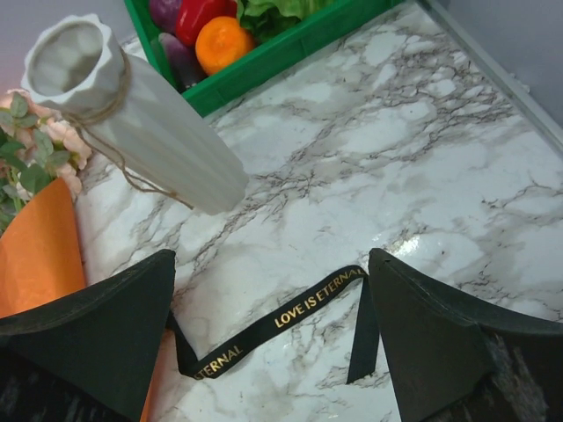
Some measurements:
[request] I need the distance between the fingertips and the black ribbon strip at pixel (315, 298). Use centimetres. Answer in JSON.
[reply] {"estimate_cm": 23.9}
